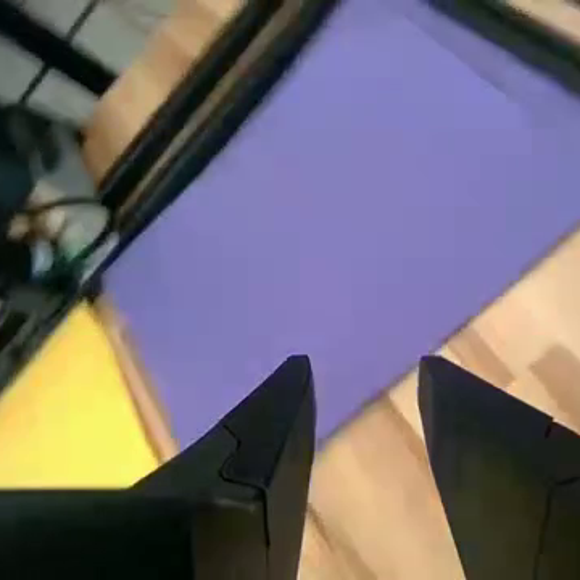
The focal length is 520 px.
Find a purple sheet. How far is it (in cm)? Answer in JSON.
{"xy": [387, 194], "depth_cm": 31.4}
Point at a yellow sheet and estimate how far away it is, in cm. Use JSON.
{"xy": [58, 437], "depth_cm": 41.4}
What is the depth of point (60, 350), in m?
0.438
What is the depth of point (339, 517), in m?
0.283
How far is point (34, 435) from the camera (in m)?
0.430
